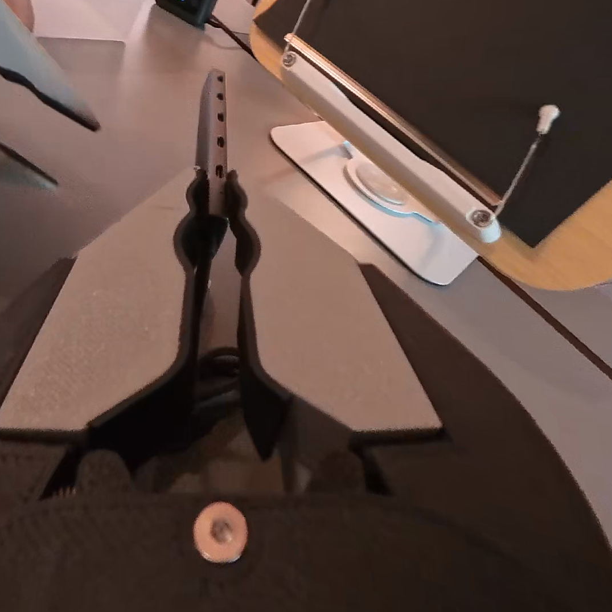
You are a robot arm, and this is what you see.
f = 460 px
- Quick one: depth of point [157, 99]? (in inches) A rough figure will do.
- The estimated depth of point [157, 99] from the camera is 15 in.
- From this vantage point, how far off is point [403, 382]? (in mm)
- From the lens, point [403, 382] is about 79 mm away.
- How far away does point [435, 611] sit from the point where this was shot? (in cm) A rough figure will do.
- Point [435, 611] sits 5 cm from the camera.
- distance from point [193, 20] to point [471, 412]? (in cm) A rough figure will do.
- The 3D distance between point [193, 20] and point [471, 412] comes to 63 cm.
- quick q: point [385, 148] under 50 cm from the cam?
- yes
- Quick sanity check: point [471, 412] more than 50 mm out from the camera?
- yes
